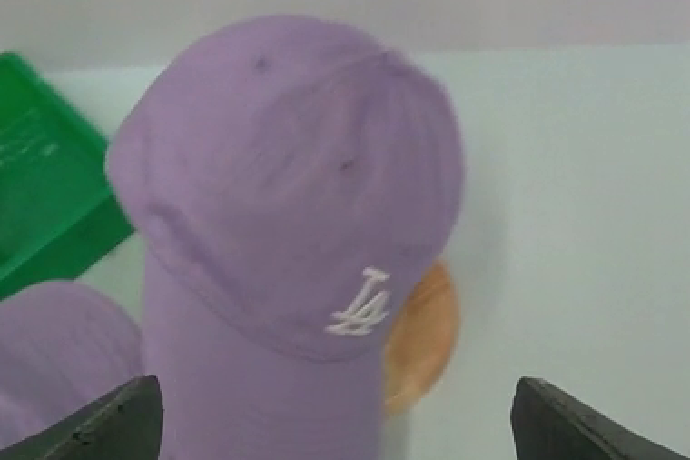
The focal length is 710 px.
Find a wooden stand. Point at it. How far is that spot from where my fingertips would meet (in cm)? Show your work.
Where the fingertips would meet: at (330, 384), depth ≈ 14.9 cm
Wooden stand: at (420, 340), depth ≈ 46.9 cm
Forward = object depth − fingertip depth = 46.9 − 14.9 = 32.0 cm
Right of the fingertips ≈ 5.7 cm
Down from the fingertips ≈ 0.8 cm
Total distance = √(forward² + right² + down²) = √(32.0² + 5.7² + 0.8²) = 32.5 cm
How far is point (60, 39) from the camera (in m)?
0.692
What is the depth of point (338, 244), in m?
0.312
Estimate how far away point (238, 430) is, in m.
0.332
